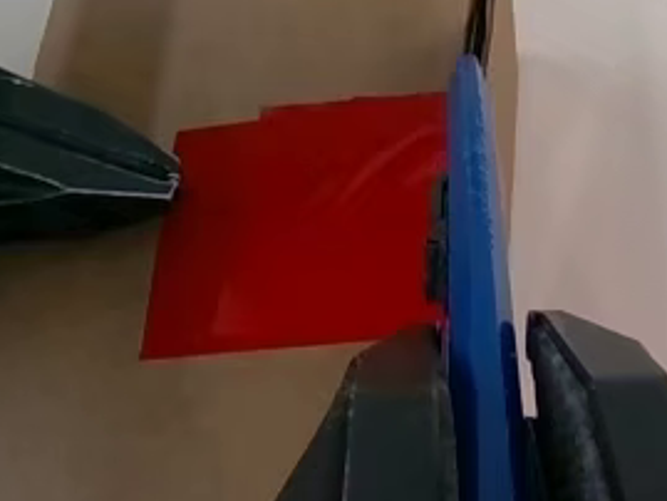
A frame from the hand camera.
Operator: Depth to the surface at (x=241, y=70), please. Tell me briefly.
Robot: 18.8cm from the camera.
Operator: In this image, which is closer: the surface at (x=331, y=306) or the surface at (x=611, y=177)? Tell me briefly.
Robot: The surface at (x=331, y=306), it seems.
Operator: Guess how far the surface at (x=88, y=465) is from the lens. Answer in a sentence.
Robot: Its depth is about 16.1cm.
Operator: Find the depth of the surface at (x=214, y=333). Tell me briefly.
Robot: About 16.2cm from the camera.
